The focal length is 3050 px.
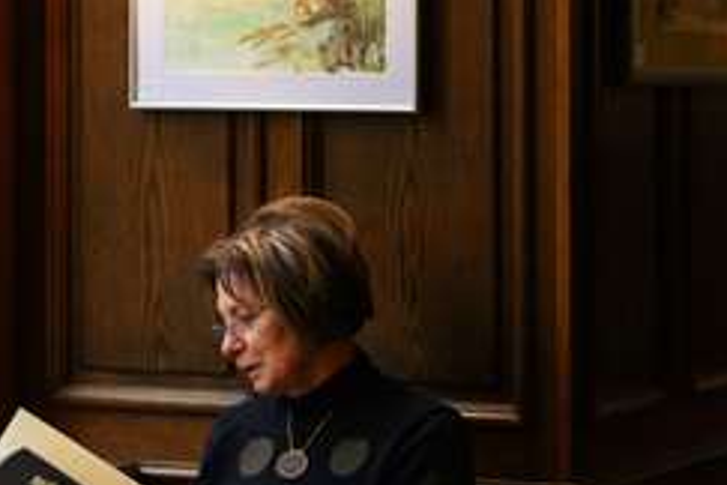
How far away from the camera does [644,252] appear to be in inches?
241

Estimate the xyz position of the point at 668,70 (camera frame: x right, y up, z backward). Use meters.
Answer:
(0.61, 0.34, -6.10)

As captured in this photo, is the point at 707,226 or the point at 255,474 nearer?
the point at 255,474

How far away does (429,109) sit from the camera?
5853 millimetres

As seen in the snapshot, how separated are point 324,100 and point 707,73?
34.9 inches

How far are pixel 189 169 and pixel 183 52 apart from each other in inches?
9.2

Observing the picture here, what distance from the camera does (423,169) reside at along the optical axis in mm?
5870

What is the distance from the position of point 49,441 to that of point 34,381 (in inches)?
35.3

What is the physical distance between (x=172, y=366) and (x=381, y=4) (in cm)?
86

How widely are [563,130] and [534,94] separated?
0.09m

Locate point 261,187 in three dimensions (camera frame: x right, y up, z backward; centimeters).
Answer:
(-20, 11, -600)

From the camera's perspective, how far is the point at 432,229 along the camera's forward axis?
5.88 m

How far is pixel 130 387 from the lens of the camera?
6133mm

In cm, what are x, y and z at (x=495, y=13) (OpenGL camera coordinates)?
(25, 43, -581)

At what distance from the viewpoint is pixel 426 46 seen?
19.2 ft

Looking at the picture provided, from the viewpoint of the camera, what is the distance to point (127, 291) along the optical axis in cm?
614

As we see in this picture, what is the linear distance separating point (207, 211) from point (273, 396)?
0.78m

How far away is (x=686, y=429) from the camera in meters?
6.27

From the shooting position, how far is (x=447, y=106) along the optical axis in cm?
585
